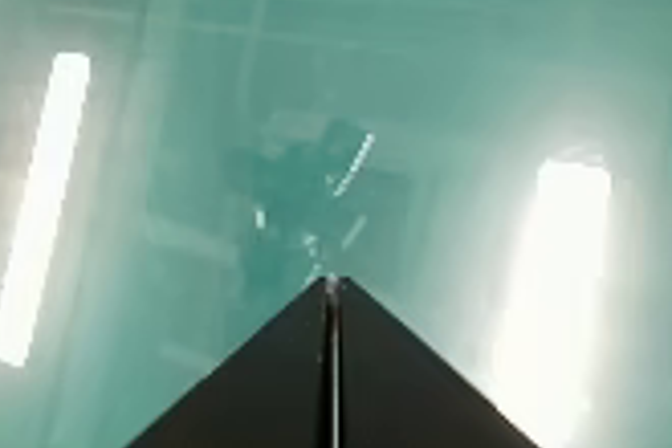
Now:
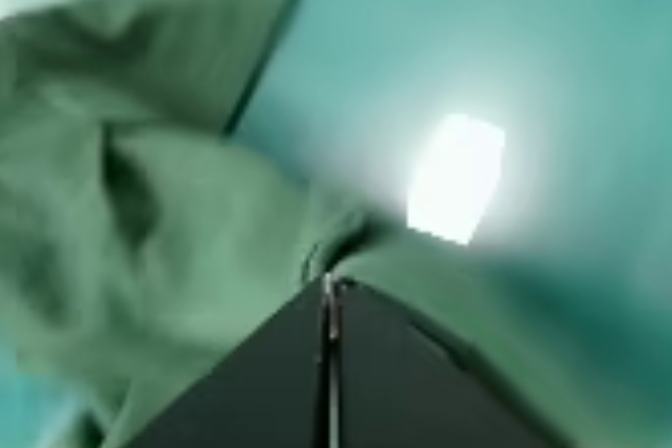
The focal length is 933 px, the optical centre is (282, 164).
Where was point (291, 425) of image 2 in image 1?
on the gripper
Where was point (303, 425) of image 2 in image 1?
on the gripper
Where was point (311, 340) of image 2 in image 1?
on the gripper
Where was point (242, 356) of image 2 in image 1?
on the gripper
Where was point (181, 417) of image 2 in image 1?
on the gripper
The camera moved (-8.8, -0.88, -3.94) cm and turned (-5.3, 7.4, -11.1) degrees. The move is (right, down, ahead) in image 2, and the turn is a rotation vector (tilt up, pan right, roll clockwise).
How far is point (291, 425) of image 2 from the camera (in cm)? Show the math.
Same point in image 1: it moves with the camera, so can't triangulate
Depth by eye ~ 11.2 cm
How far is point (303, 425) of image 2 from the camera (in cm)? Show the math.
Same point in image 1: it moves with the camera, so can't triangulate
Depth by eye ~ 11.2 cm
